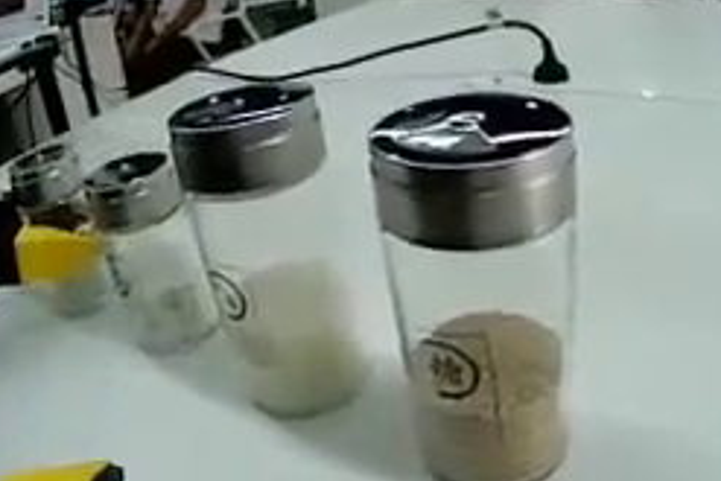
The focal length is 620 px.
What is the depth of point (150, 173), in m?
0.243
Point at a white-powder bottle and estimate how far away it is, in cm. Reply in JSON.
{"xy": [471, 170], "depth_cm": 14.2}
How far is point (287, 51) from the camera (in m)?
0.871
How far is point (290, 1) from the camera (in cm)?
355.1
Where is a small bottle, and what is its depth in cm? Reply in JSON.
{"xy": [243, 144], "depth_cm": 18.4}
